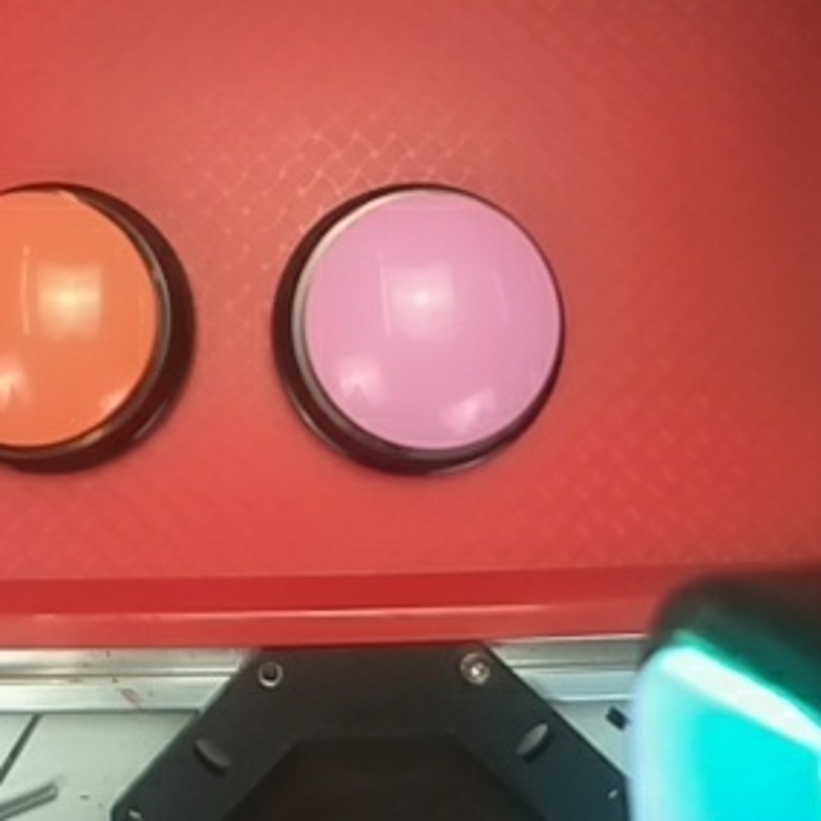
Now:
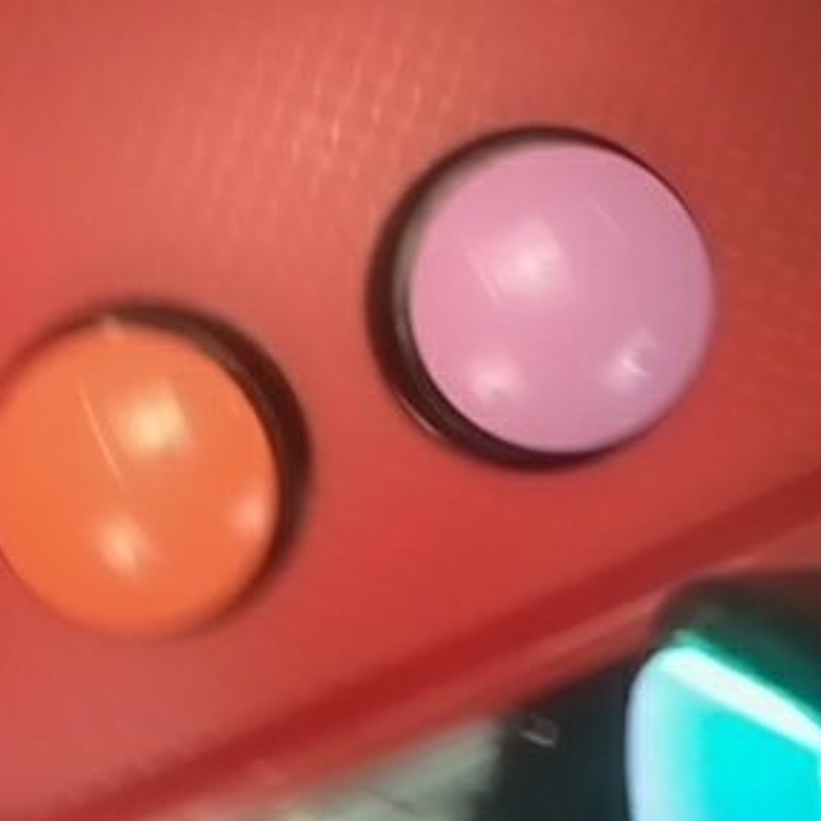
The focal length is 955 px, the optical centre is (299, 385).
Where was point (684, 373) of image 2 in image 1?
[504, 425]
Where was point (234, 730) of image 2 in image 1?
[25, 583]
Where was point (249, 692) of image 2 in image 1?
[51, 557]
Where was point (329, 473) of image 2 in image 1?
[196, 403]
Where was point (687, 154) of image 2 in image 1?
[585, 272]
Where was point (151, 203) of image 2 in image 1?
[149, 130]
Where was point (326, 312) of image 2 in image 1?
[250, 274]
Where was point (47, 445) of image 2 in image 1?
out of view
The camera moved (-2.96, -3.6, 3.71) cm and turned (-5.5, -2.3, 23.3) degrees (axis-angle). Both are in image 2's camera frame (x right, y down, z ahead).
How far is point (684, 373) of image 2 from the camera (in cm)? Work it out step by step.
Same point in image 1: (504, 425)
Lens distortion: small
With the camera's turn undone = (504, 425) rotated by (5.5, 2.3, -23.3) degrees = (525, 242)
Disparity in x = 525 - 684 = -159 px
Pixels from centre = 525 - 299 = 226 px
Depth = (focal length * move right - pixels from centre * move ahead) / disparity = (955 * (-2.96) - 226 * 3.71) / (-159) = (-2826.8 - 838.46) / (-159) = -3665.26 / (-159) = 23.1 cm
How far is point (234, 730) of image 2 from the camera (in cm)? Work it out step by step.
Same point in image 1: (25, 583)
Lens distortion: small
With the camera's turn undone = (25, 583) rotated by (5.5, 2.3, -23.3) degrees = (149, 572)
Disparity in y = 572 - 730 = -158 px
Pixels from centre = 572 - 385 = 187 px
Depth = (focal length * move down - pixels from centre * move ahead) / disparity = (955 * (-3.6) - 187 * 3.71) / (-158) = (-3438 - 693.77) / (-158) = -4131.77 / (-158) = 26.2 cm
